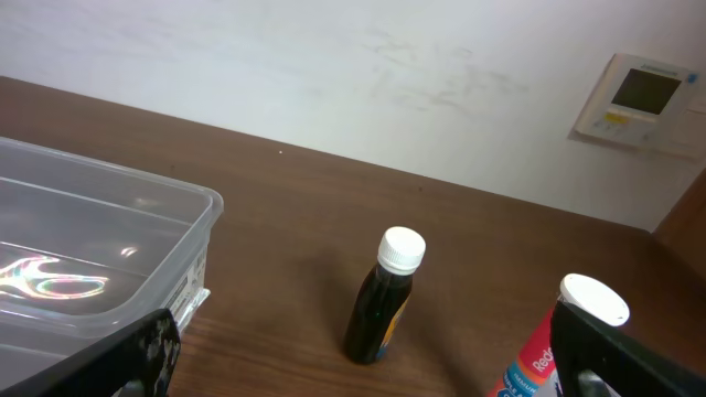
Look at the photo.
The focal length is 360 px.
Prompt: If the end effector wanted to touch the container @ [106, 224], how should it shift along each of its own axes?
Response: Left 0.201 m; down 0.070 m; forward 0.183 m.

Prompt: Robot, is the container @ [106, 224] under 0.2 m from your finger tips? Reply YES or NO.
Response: NO.

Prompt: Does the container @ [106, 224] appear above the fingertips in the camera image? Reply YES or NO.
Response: YES.

